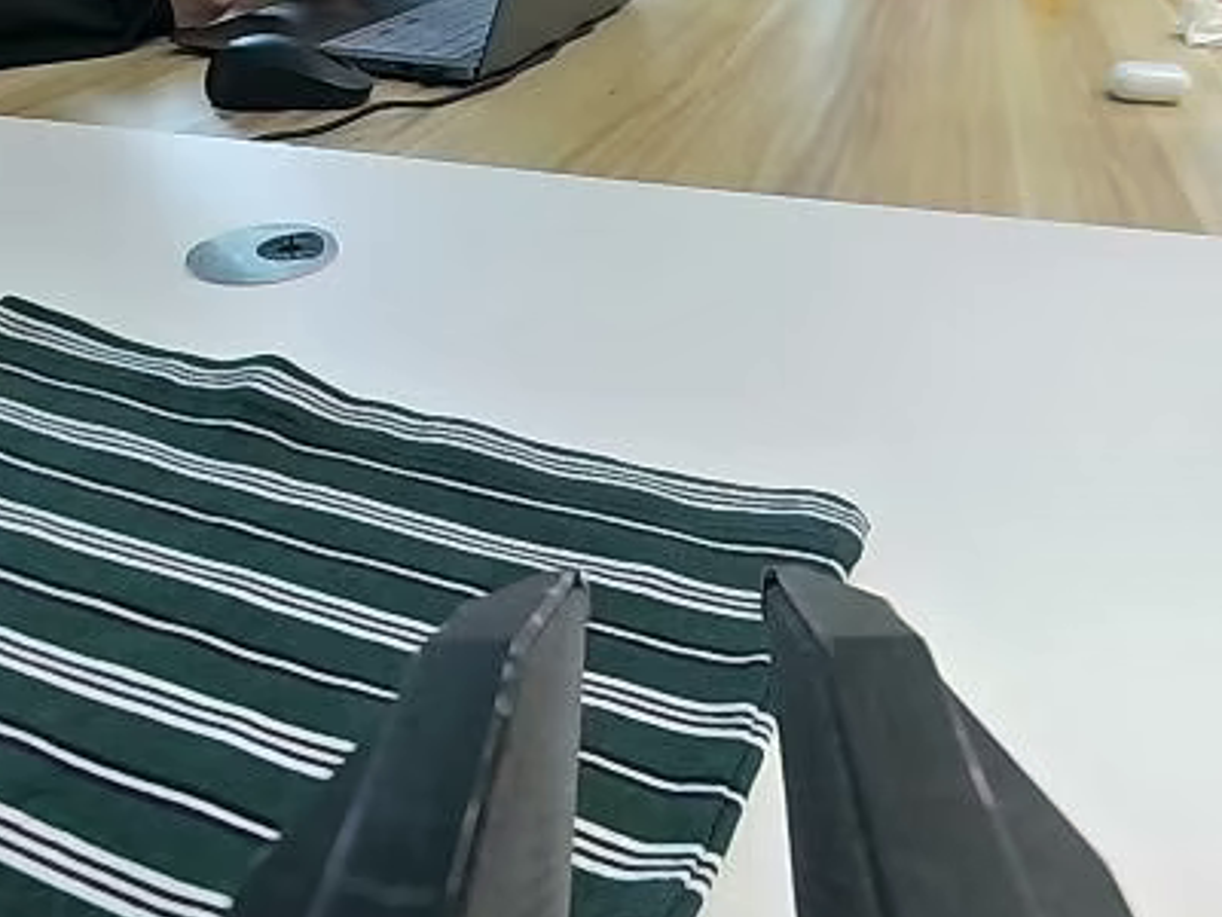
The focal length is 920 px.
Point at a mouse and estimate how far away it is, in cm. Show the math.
Position in the image: (261, 74)
Edges: (209, 71), (362, 71)
Apparent span = 362 − 209 = 153 px
Actual span ≈ 8.8 cm
Depth = focal length × actual span / apparent span = 920 × 8.8 / 153 = 52.9 cm
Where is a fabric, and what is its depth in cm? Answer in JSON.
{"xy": [32, 634], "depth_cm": 22.3}
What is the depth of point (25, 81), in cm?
61.5
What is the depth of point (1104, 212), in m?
0.468
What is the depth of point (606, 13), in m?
0.765
